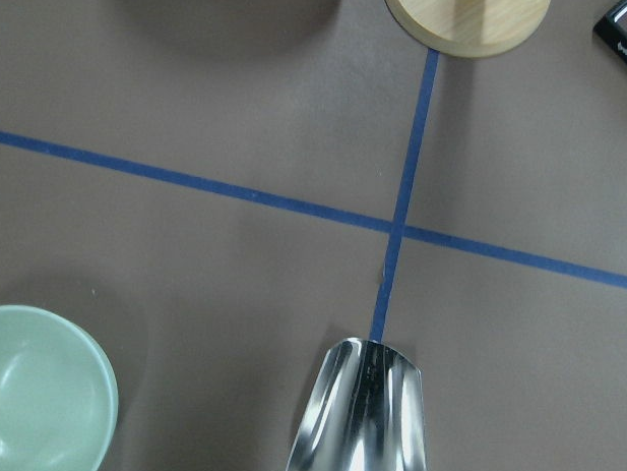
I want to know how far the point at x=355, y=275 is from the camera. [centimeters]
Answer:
From the viewpoint of this photo, the point at x=355, y=275 is 37.1 cm away.
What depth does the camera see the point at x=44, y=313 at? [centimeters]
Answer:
Relative to the camera, the point at x=44, y=313 sits at a depth of 30.9 cm.
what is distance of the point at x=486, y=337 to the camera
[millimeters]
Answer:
The z-distance from the camera to the point at x=486, y=337 is 368 mm.
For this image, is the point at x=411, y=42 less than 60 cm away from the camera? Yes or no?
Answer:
yes
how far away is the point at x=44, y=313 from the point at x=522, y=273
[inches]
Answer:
The vector from the point at x=522, y=273 to the point at x=44, y=313 has a length of 13.9 in.
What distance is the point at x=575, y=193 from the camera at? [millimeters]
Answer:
The camera is separated from the point at x=575, y=193 by 389 mm.
